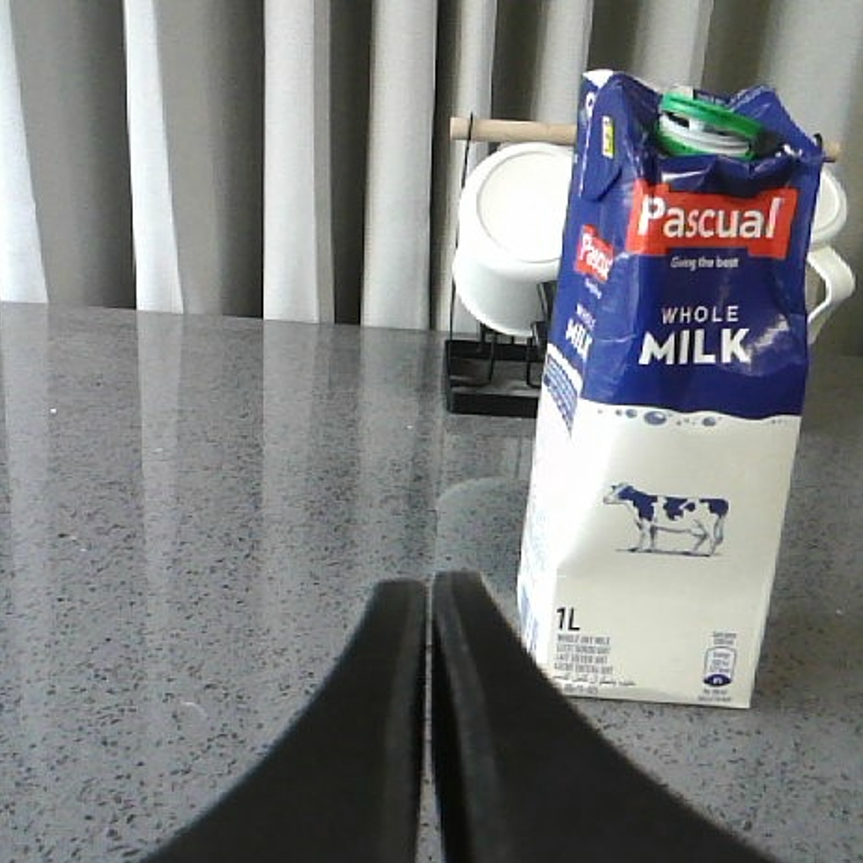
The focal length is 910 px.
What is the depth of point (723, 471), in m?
0.279
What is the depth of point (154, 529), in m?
0.408
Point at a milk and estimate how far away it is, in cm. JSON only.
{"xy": [673, 393], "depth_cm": 26.7}
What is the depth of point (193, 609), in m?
0.350
